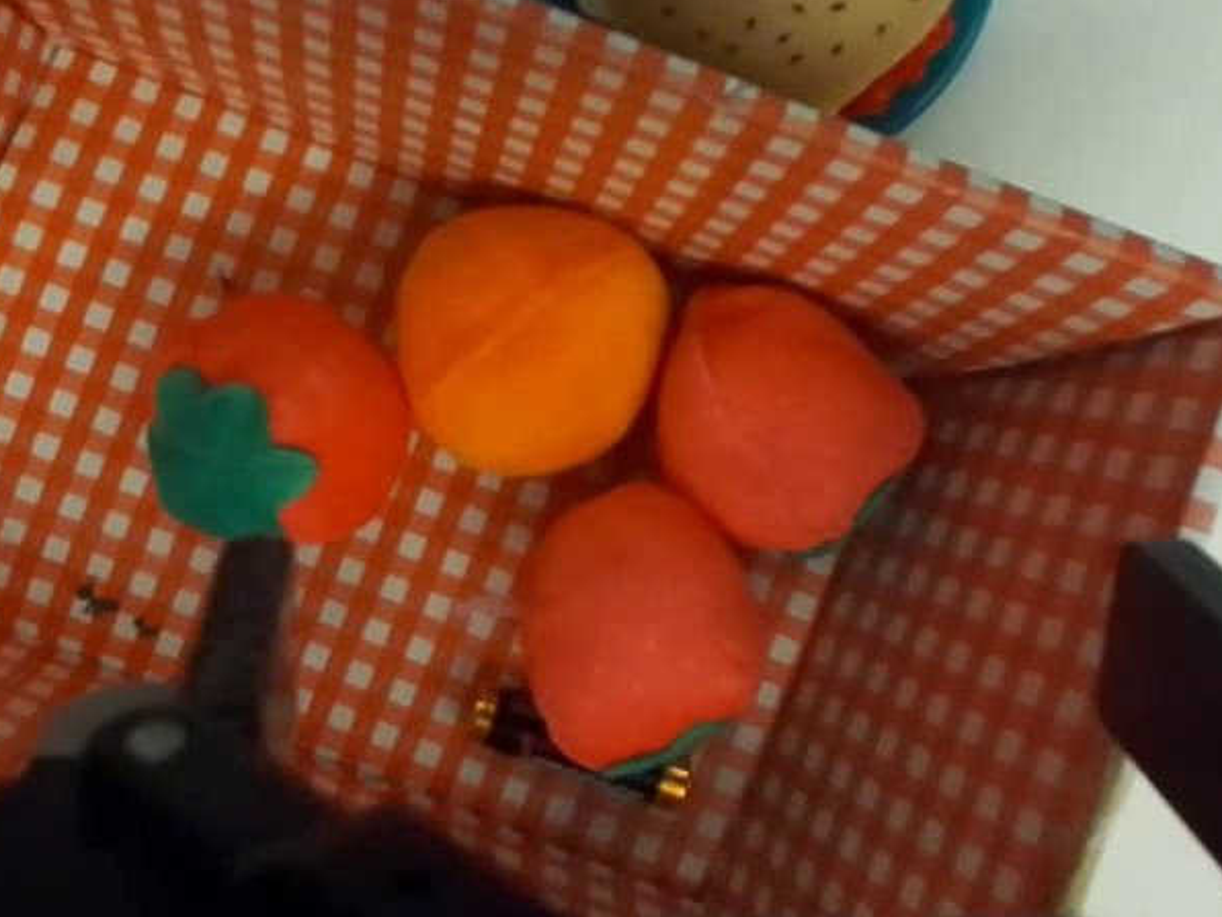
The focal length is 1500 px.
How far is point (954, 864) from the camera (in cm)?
26.9
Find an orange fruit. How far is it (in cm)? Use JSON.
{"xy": [530, 337], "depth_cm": 30.1}
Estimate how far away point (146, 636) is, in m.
0.352
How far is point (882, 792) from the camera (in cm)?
29.8
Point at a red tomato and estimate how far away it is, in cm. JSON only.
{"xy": [337, 405], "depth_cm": 29.5}
